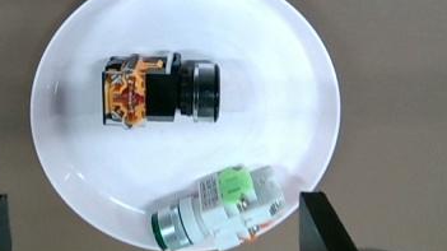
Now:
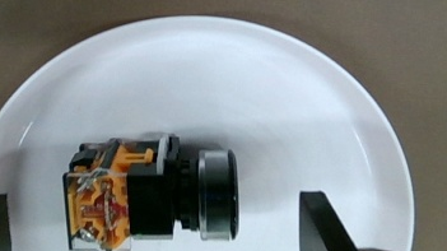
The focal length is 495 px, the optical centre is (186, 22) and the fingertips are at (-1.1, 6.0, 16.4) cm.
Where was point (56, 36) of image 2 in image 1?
out of view
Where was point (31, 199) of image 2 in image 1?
[74, 96]
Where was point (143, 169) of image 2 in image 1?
[157, 70]
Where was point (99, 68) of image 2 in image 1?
[125, 3]
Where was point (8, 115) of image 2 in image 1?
[63, 32]
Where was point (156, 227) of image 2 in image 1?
[163, 111]
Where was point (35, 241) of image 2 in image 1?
[76, 124]
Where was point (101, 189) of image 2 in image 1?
[127, 83]
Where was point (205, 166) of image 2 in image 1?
[198, 73]
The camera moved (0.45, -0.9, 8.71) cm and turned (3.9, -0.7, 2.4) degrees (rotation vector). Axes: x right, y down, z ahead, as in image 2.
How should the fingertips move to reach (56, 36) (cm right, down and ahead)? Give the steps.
In image 1: out of view, so can't triangulate
Estimated depth: about 20.7 cm
Right of the camera = (x - centre x) * depth / focal length = (56 - 186) * 20.7 / 495 = -5.4 cm
Down from the camera = (y - centre y) * depth / focal length = (36 - 22) * 20.7 / 495 = 0.6 cm
From the fingertips = (right, down, depth) - fingertips = (-5.4, 0.6, 20.7) - (-1.1, 6.0, 16.4) = (-4.3, -5.4, 4.3) cm
Would the fingertips close on that exact spot? no
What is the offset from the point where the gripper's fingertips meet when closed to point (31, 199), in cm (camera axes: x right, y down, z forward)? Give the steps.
In image 1: (74, 96)
Lens distortion: small
Without the rotation = (74, 96) rotated by (-3.9, 0.7, -2.4) degrees = (83, 135)
Shift in y = 135 - 199 = -64 px
Pixels from centre = 135 - 22 = 113 px
Depth = (focal length * move down - pixels from centre * move ahead) / shift = (495 * (-0.9) - 113 * 8.71) / (-64) = (-445.5 - 984.23) / (-64) = -1429.73 / (-64) = 22.3 cm
Right of the camera = (x - centre x) * depth / focal length = (31 - 186) * 22.3 / 495 = -7.0 cm
Down from the camera = (y - centre y) * depth / focal length = (199 - 22) * 22.3 / 495 = 8.0 cm
From the fingertips = (right, down, depth) - fingertips = (-7.0, 8.0, 22.3) - (-1.1, 6.0, 16.4) = (-5.9, 2.0, 5.9) cm
Would the fingertips close on that exact spot? no
